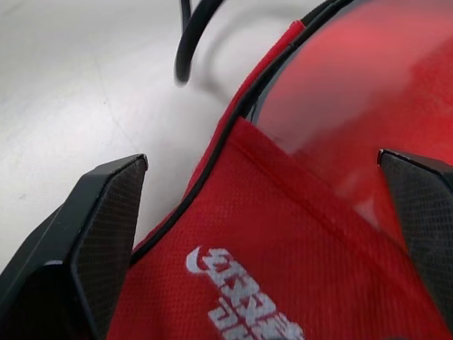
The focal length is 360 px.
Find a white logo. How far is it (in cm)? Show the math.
Pixel: (247, 318)
Edge pixels: (218, 329), (259, 291)
Size in the image = sqrt((259 - 218)**2 + (329 - 291)**2) = 56 px
True size ~ 1.4 cm
Depth = focal length * true size / size in the image = 360 * 1.4 / 56 = 9.0 cm
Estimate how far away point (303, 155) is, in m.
0.11
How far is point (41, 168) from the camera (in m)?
0.15
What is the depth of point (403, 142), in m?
0.11
